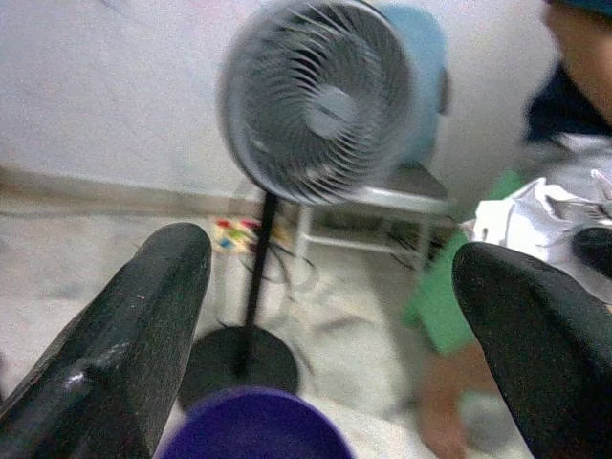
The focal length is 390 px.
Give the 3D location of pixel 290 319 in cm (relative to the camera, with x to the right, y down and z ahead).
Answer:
(-5.1, 25.2, 108.1)

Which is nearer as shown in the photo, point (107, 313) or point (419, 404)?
point (107, 313)

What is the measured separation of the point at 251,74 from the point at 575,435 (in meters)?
0.446

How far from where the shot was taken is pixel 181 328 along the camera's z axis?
80 mm

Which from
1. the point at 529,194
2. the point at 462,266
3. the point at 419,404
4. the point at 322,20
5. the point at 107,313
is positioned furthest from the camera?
the point at 419,404

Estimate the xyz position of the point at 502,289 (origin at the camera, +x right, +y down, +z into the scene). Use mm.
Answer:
(41, 13, 81)

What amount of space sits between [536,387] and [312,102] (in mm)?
445

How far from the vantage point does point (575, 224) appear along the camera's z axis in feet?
0.613

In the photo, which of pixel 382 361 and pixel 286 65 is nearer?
pixel 286 65

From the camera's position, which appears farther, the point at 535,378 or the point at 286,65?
the point at 286,65

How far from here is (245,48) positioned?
42.5cm

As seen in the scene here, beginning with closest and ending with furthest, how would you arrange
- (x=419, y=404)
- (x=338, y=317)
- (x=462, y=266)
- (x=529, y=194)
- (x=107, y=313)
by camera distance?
(x=107, y=313) < (x=462, y=266) < (x=529, y=194) < (x=419, y=404) < (x=338, y=317)

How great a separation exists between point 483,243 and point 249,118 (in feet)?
1.351

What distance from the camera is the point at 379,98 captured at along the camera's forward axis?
1.660 feet

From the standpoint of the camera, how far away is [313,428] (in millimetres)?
579

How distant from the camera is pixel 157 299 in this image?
0.065 metres

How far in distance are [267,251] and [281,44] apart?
374 mm

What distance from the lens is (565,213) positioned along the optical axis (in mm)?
193

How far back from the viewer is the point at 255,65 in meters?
0.438

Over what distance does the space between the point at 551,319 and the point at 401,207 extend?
986 millimetres

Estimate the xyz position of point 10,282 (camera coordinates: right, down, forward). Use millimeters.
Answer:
(-737, 131, 952)

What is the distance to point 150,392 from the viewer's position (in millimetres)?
67

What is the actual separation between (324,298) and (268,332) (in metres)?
0.247
